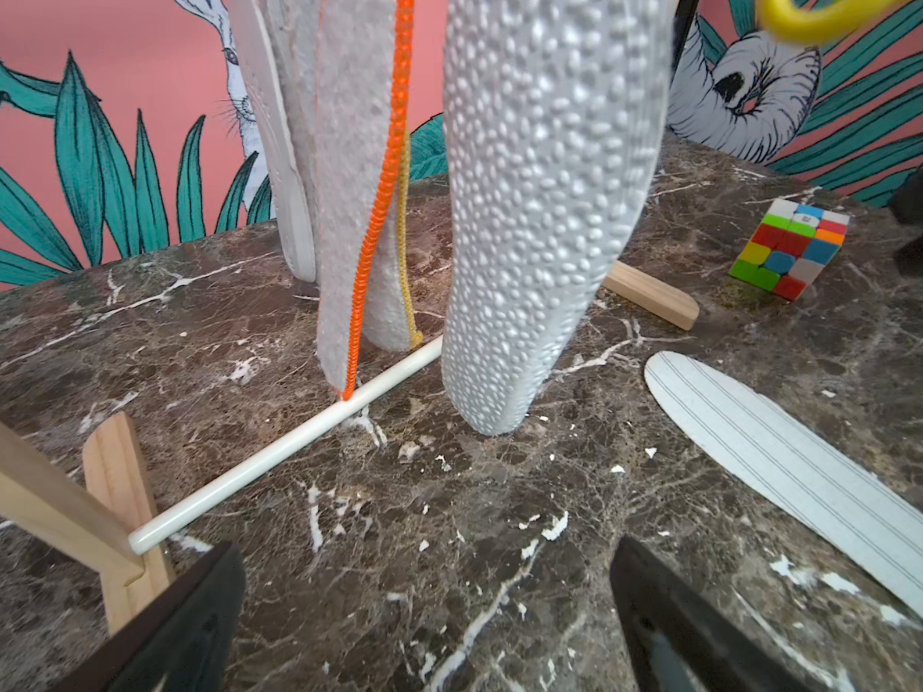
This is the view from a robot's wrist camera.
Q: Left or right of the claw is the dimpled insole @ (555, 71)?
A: Right
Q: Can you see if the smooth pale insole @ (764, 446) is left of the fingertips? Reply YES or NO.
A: NO
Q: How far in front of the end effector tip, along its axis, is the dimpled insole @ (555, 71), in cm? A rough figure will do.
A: 6 centimeters
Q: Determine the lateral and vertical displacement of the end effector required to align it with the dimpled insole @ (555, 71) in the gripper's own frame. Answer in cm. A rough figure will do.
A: 4 centimeters right, 10 centimeters up
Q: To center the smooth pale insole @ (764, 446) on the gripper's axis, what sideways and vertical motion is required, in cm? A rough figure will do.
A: 23 centimeters right, 9 centimeters down
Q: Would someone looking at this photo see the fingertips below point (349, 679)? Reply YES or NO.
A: NO
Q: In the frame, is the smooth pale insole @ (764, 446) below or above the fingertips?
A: Above
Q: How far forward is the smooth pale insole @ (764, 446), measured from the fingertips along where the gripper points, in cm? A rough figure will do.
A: 14 centimeters
